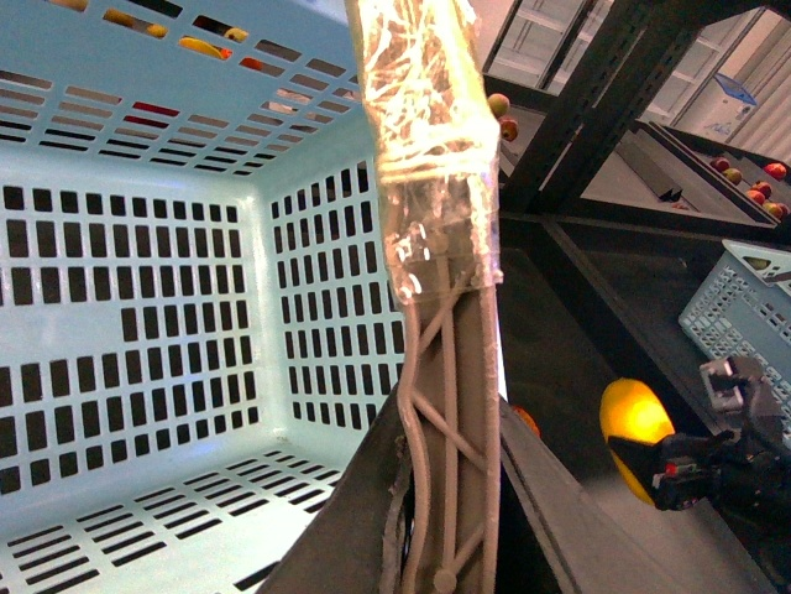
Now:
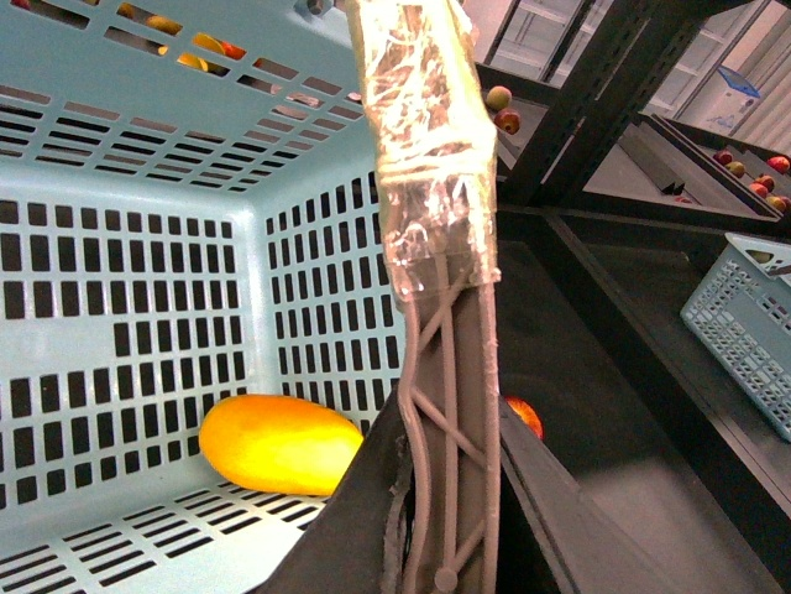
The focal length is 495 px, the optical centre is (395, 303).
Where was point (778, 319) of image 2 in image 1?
[775, 326]
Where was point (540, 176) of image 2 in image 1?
[538, 183]
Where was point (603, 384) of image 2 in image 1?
[601, 391]
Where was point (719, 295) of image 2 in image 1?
[717, 301]
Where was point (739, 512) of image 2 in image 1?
[738, 520]
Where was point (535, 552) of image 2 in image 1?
on the gripper
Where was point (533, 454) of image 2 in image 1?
on the gripper
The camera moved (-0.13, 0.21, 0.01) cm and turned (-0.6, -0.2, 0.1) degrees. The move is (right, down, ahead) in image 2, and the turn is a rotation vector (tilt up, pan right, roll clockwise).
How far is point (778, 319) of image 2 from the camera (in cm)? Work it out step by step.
In image 1: (775, 326)
Lens distortion: small
Corrected for the turn = (775, 326) rotated by (0.6, 0.2, -0.1) degrees = (778, 320)
Parallax in y = 320 - 319 = 1 px, too small to triangulate
Depth by eye: about 91.0 cm
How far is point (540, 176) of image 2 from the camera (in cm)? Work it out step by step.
In image 1: (538, 183)
Lens distortion: small
Corrected for the turn = (538, 183) rotated by (0.6, 0.2, -0.1) degrees = (540, 177)
Parallax in y = 177 - 176 = 1 px, too small to triangulate
Depth by eye: about 106.2 cm
